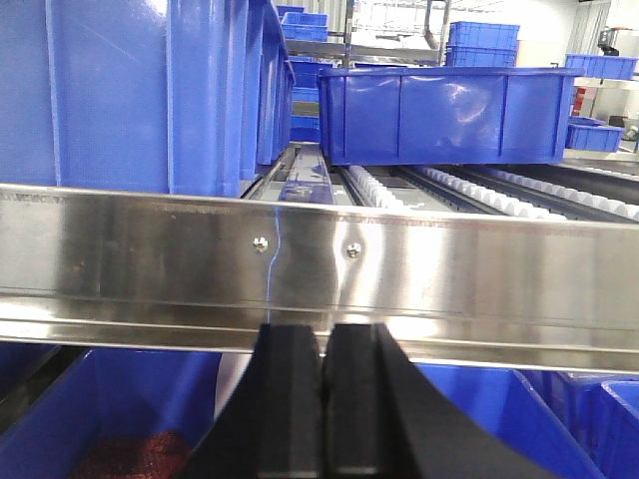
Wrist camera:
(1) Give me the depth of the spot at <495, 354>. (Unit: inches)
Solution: About 12.7 in from the camera.
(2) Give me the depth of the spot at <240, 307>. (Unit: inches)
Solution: About 12.4 in from the camera.
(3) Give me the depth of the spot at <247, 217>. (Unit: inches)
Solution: About 11.8 in from the camera.
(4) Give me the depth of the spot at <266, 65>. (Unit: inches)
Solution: About 20.0 in from the camera.
